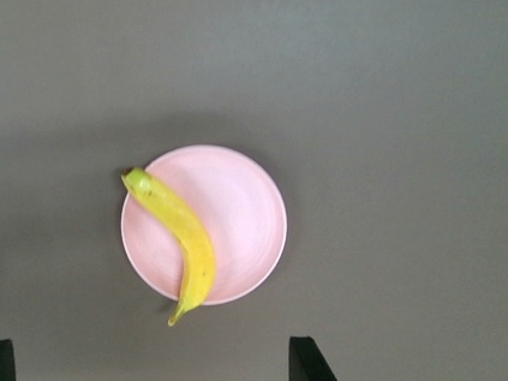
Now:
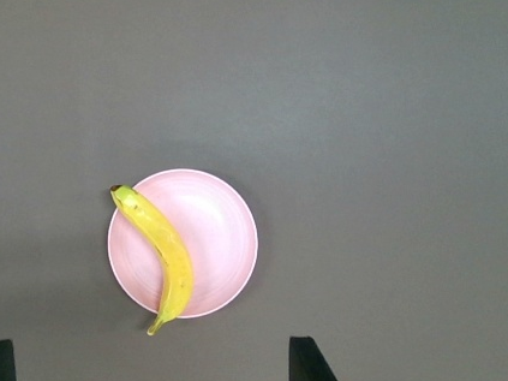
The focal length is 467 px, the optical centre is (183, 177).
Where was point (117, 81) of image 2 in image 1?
[122, 43]
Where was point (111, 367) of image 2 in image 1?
[131, 349]
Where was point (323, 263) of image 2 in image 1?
[359, 243]
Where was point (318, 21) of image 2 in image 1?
out of view
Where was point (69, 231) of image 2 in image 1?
[78, 214]
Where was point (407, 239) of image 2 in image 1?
[455, 216]
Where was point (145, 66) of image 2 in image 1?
[154, 24]
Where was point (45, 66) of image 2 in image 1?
[37, 28]
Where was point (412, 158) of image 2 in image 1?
[468, 124]
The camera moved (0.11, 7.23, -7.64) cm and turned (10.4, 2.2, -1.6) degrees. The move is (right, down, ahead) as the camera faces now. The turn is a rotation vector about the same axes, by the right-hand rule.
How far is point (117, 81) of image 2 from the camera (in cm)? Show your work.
Match in image 1: (122, 43)
Lens distortion: small
Corrected for the turn = (122, 43) rotated by (-10.4, -2.2, 1.6) degrees = (109, 129)
Shift in y = 129 - 81 = 48 px
Pixels from centre = 129 - 177 = -48 px
Depth = (focal length * move down - pixels from centre * move ahead) / shift = (467 * 7.23 - (-48) * (-7.64)) / 48 = (3376.41 - 366.72) / 48 = 3009.69 / 48 = 62.7 cm
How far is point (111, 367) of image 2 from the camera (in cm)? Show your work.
Match in image 1: (131, 349)
Lens distortion: small
Corrected for the turn = (131, 349) rotated by (-10.4, -2.2, 1.6) degrees = (101, 453)
Shift in y = 453 - 367 = 86 px
Pixels from centre = 453 - 177 = 276 px
Depth = (focal length * move down - pixels from centre * move ahead) / shift = (467 * 7.23 - 276 * (-7.64)) / 86 = (3376.41 - (-2108.64)) / 86 = 5485.05 / 86 = 63.8 cm
